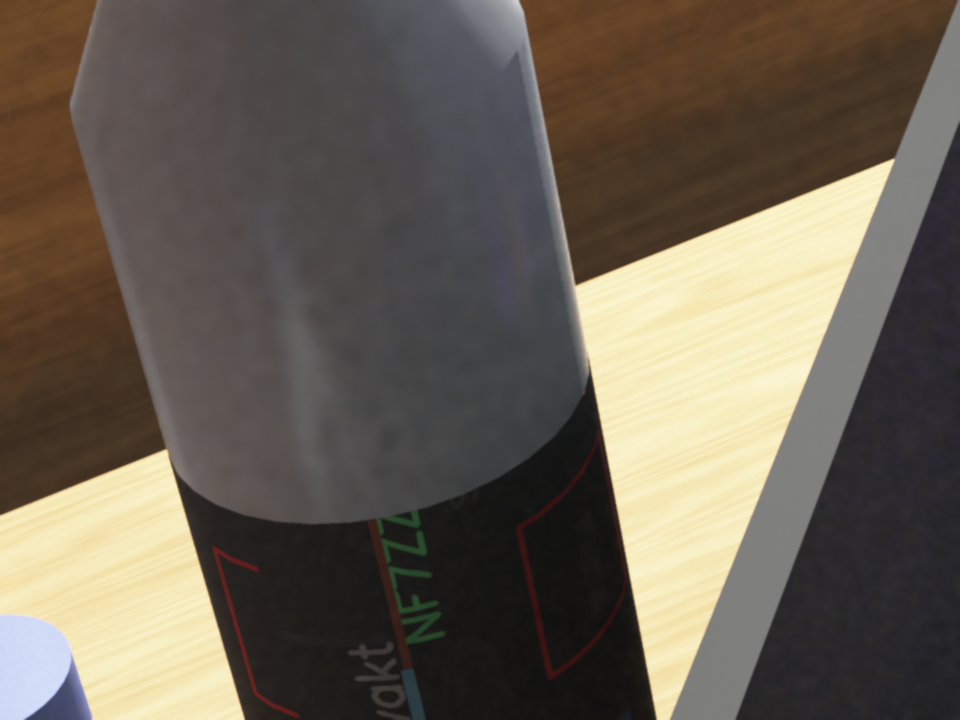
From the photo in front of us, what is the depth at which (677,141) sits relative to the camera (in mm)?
970

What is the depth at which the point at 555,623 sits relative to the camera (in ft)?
1.876

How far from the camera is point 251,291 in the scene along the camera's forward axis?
1.699 feet

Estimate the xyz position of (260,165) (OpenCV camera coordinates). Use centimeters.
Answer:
(-3.9, -3.4, 50.3)

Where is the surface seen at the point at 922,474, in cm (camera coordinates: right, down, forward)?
(9.0, 2.3, 57.9)

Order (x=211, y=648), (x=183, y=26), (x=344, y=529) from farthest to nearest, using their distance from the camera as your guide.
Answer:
(x=211, y=648)
(x=344, y=529)
(x=183, y=26)

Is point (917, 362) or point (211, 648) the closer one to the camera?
point (917, 362)

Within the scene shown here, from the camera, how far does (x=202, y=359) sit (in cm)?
53.3

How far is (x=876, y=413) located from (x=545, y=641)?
0.084m

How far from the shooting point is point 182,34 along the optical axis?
1.657 ft

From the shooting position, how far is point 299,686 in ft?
1.883

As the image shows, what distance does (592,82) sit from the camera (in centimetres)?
94.5

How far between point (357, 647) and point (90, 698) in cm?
22.6

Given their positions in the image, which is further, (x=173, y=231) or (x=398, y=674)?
(x=398, y=674)

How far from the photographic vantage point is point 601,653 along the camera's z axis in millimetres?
587

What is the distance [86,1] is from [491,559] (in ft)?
1.171

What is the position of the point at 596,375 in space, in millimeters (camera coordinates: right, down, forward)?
(35, 5, 859)

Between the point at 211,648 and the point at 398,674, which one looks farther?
the point at 211,648

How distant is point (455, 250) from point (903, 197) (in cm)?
10.9

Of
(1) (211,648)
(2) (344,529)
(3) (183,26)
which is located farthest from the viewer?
(1) (211,648)

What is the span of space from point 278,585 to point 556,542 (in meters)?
0.056

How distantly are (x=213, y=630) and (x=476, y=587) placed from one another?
0.242m

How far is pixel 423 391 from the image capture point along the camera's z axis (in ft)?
1.743
